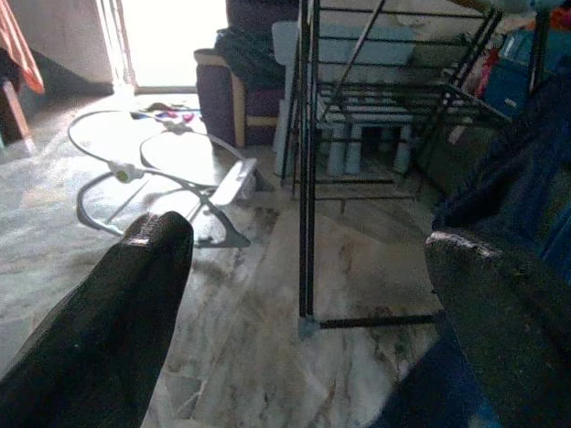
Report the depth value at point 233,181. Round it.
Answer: roughly 119 cm
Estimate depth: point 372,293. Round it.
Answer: roughly 105 cm
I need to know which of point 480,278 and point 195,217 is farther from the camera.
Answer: point 195,217
